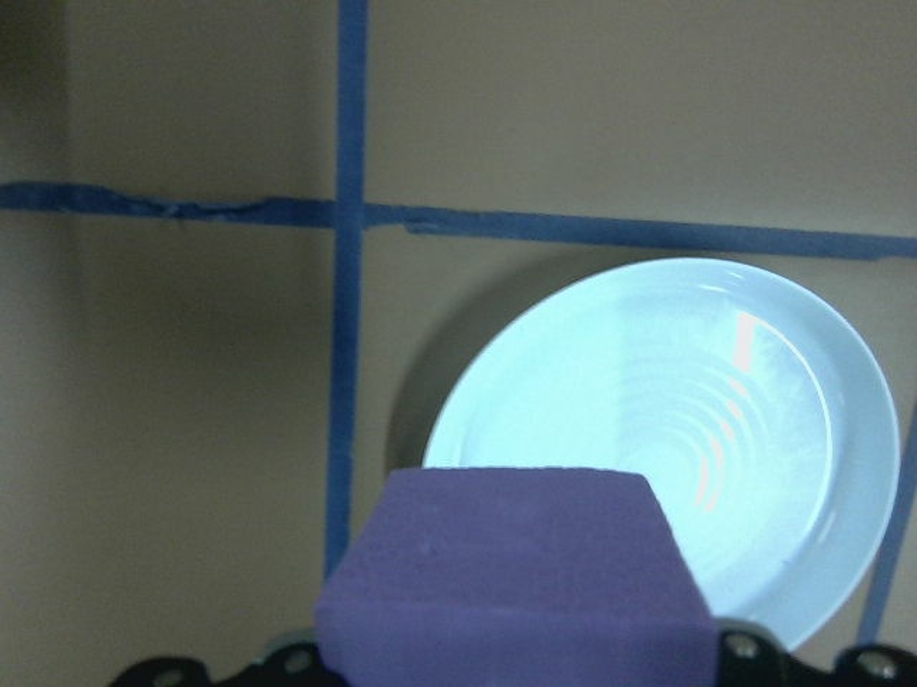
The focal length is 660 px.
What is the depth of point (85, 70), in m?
0.22
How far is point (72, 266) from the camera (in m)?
0.24
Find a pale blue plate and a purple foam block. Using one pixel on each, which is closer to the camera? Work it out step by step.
Pale blue plate: pixel (668, 438), depth ≈ 26.7 cm
Purple foam block: pixel (513, 578), depth ≈ 11.1 cm
Depths: 11.1 < 26.7
Closer: purple foam block
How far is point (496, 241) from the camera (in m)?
0.25
